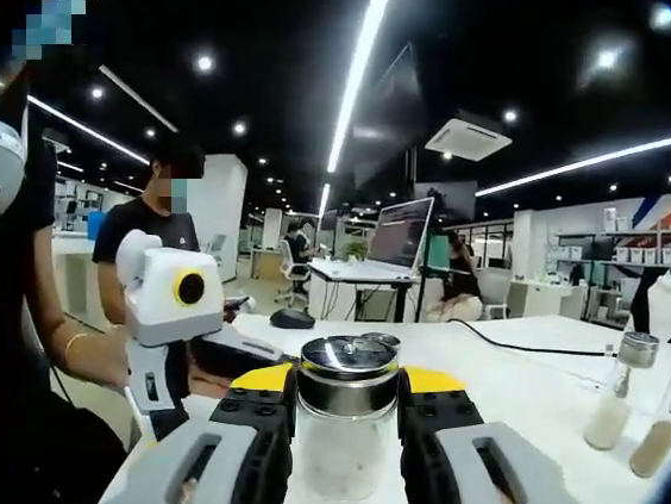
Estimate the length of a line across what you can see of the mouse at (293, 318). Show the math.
Real size ≈ 9.6 cm
Opposite edges: (270, 318), (313, 318)
Apparent size = 313 − 270 = 43 px
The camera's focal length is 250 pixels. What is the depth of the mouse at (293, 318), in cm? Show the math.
Depth = focal length × real size ÷ apparent size = 250 × 9.6 ÷ 43 = 55.8 cm
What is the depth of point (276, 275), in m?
5.238
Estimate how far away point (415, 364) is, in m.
0.389
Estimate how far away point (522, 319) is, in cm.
72.2
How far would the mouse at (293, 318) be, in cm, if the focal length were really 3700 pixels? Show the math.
Depth = focal length × real size ÷ apparent size = 3700 × 9.6 ÷ 43 = 826.0 cm
